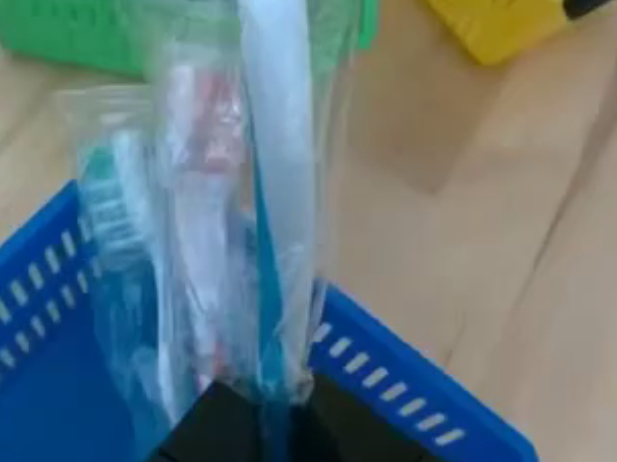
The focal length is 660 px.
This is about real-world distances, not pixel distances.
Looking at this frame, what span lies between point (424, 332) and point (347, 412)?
0.176 m

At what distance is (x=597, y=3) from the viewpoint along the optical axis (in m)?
0.184

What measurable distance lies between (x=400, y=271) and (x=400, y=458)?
0.642 feet

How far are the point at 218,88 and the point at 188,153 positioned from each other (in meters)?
0.018

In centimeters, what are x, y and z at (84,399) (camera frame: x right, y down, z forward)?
(-7.5, 5.7, 21.0)

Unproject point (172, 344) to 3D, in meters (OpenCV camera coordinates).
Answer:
(-0.034, 0.028, 0.159)

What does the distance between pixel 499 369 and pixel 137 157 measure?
164 mm

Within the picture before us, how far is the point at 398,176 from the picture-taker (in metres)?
0.286

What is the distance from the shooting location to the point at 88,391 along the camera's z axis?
0.211 metres

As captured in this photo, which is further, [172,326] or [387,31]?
[387,31]

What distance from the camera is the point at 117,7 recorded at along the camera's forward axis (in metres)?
0.223

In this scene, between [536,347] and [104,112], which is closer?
[104,112]

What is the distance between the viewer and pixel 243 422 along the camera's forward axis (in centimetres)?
8.3

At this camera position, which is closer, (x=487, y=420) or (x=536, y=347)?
(x=487, y=420)

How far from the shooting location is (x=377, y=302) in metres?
0.258

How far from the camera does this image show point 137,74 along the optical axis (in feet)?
0.878

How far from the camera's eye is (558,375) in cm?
26.6

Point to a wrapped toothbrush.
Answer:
(267, 184)
